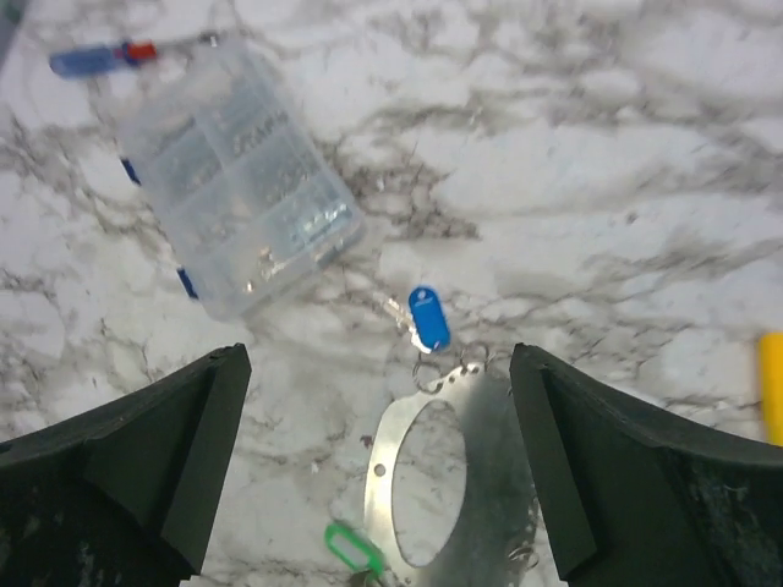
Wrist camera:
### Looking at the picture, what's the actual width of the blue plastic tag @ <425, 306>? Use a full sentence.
For the blue plastic tag @ <425, 306>, the width is 2 cm.

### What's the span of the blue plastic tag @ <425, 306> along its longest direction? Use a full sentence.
End to end, the blue plastic tag @ <425, 306> spans about 5 cm.

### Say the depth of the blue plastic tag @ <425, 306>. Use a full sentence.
The photo places the blue plastic tag @ <425, 306> at a depth of 35 cm.

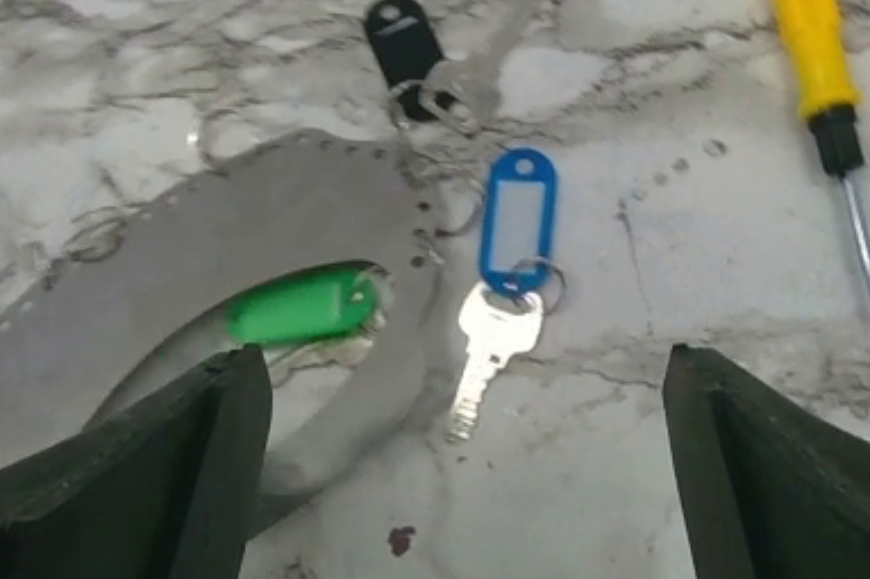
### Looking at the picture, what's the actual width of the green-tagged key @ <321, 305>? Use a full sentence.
For the green-tagged key @ <321, 305>, the width is 2 cm.

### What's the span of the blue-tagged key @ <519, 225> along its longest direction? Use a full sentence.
End to end, the blue-tagged key @ <519, 225> spans about 5 cm.

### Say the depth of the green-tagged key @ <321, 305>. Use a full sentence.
The photo places the green-tagged key @ <321, 305> at a depth of 29 cm.

